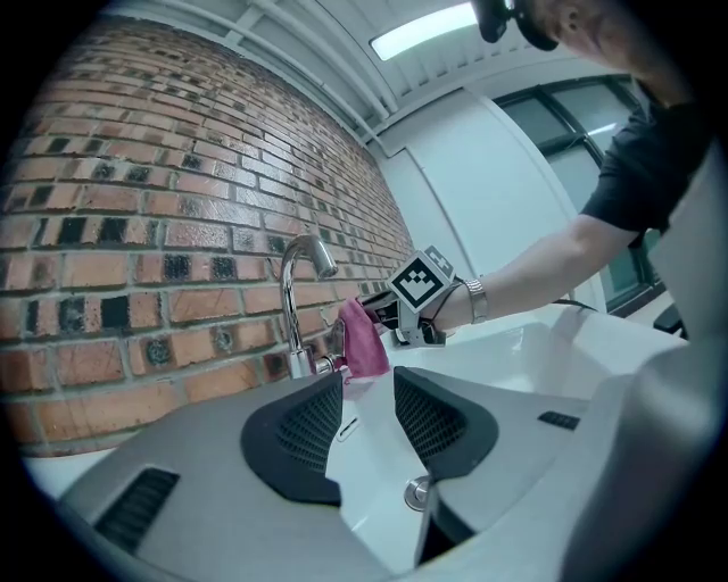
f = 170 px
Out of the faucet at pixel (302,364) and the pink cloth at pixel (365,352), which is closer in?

The faucet.

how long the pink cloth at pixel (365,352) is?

13.3 cm.

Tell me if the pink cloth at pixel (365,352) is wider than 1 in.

Yes.

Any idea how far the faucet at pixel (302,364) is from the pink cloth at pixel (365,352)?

10.5 cm.

